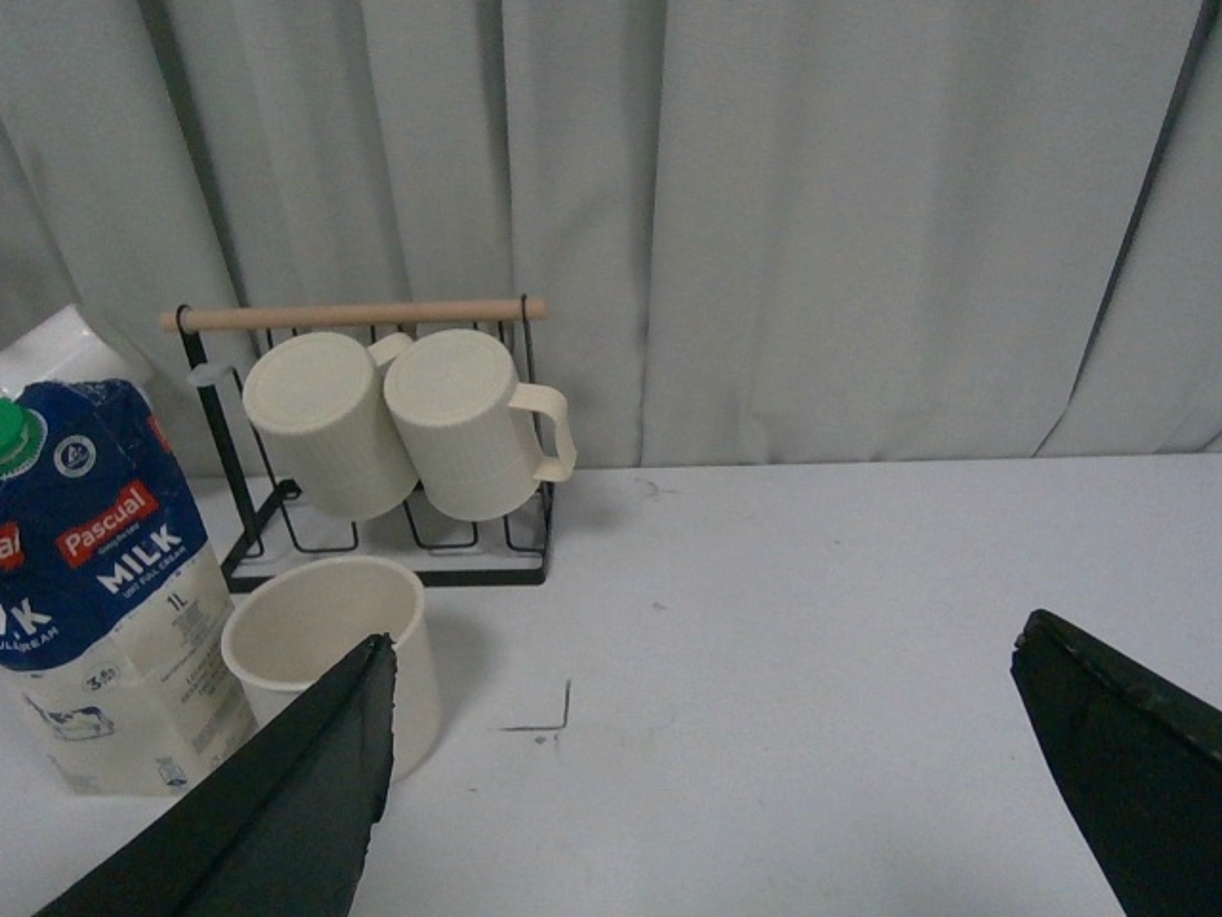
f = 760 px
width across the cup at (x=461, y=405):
8.8 cm.
